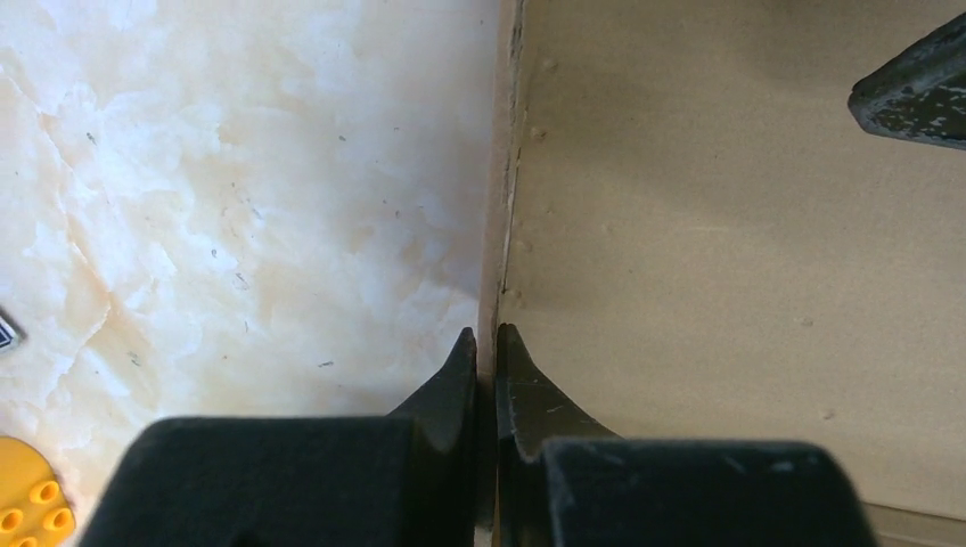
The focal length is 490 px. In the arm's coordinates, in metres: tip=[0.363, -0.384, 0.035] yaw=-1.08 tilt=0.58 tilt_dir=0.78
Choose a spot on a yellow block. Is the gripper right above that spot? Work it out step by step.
Yellow block: pixel (34, 512)
Spot straight below the gripper: (499, 317)
Offset right in the image ≈ -0.209 m
Offset up in the image ≈ -0.107 m
Image right, in the arm's axes = (cos(yaw), sin(yaw)) = (cos(-1.08), sin(-1.08)) = (0.471, -0.882)
Image up, in the arm's axes = (-sin(yaw), cos(yaw)) = (0.882, 0.471)
Move = offset right × image right + offset up × image up = -0.209 × (0.471, -0.882) + (-0.107) × (0.882, 0.471) = (-0.193, 0.134) m
New position = tip + move = (0.363, -0.384) + (-0.193, 0.134) = (0.170, -0.250) m
Length of the move = √((-0.193)² + 0.134²) = 0.235 m
Lined up (within 0.02 m)? 0.235 ≥ 0.02, so no
